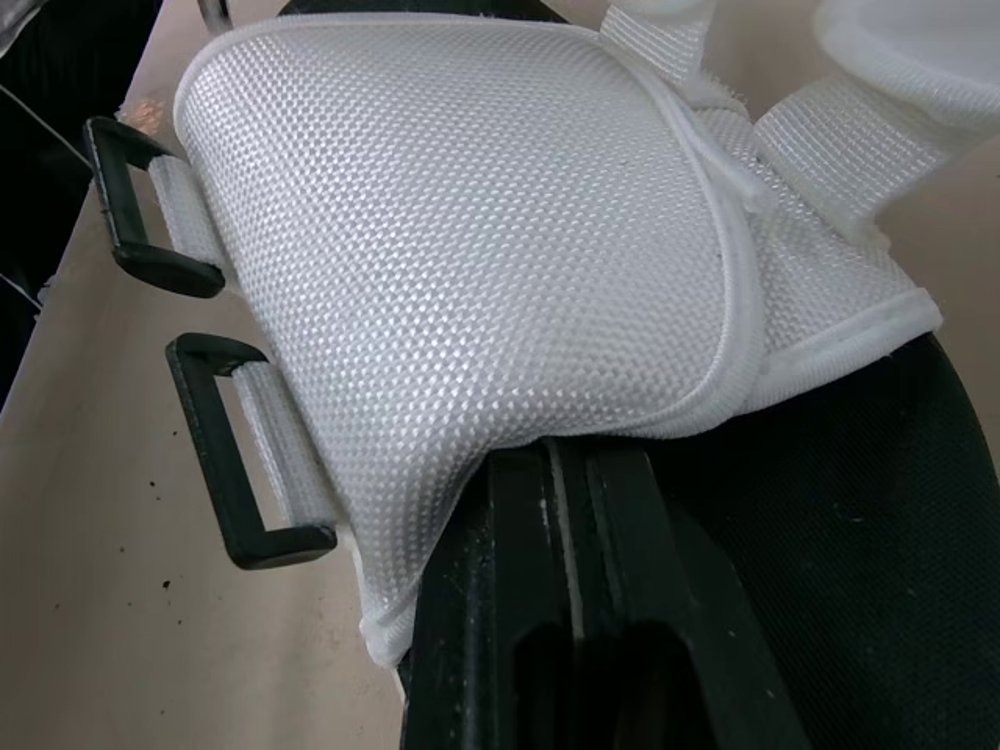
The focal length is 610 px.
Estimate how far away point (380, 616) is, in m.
0.084
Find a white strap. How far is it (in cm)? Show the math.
Pixel: (849, 147)
Edges: (803, 89), (910, 188)
Span in the image = sqrt((910 - 803)^2 + (188 - 89)^2) = 146 px
Actual span ≈ 2.5 cm
Depth = focal length * actual span / span in the image = 610 * 2.5 / 146 = 10.4 cm
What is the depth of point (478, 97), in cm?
9.8
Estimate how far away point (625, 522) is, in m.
0.066
